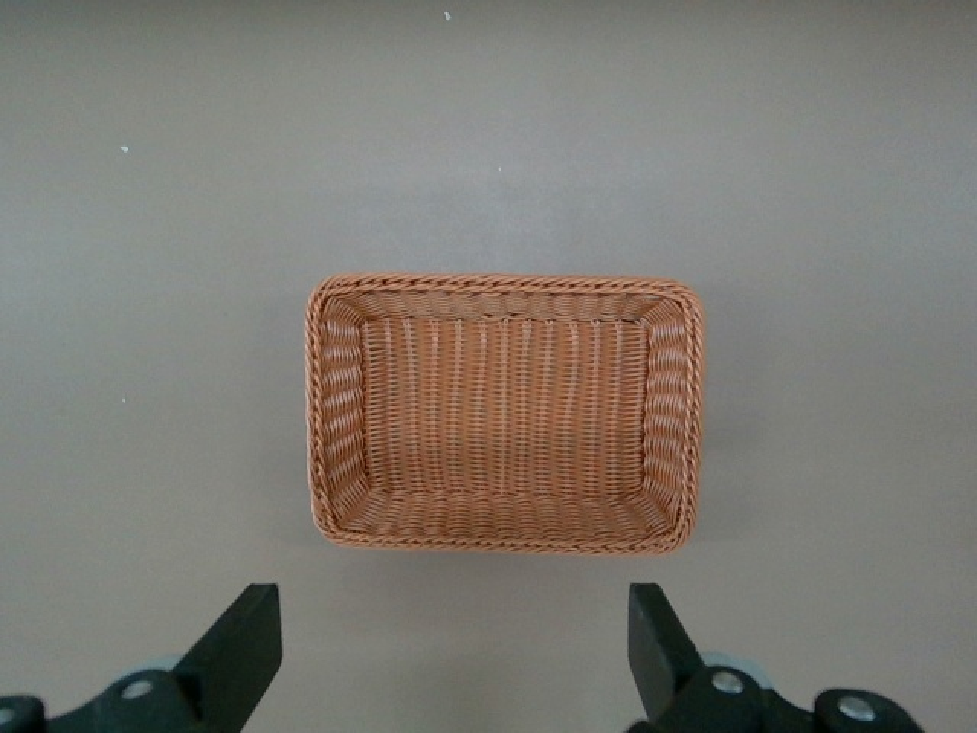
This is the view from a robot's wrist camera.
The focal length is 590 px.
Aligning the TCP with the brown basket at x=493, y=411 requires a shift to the right.
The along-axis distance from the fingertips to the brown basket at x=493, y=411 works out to 413 mm.
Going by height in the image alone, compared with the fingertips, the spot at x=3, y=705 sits lower.
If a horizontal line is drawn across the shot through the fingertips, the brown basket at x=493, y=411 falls above it.
